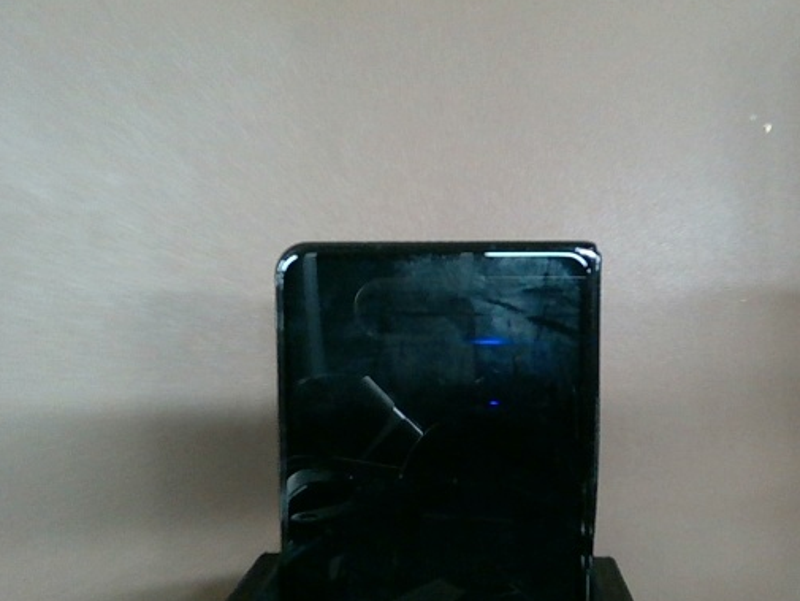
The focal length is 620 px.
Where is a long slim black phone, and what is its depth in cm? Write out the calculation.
Location: (441, 360)
Edge pixels: (282, 482), (596, 482)
Apparent size = 596 - 282 = 314 px
Real size: about 6.9 cm
Distance = focal length * real size / apparent size = 620 * 6.9 / 314 = 13.6 cm
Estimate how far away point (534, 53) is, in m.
0.21
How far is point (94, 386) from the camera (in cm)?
15.8
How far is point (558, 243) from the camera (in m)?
0.13
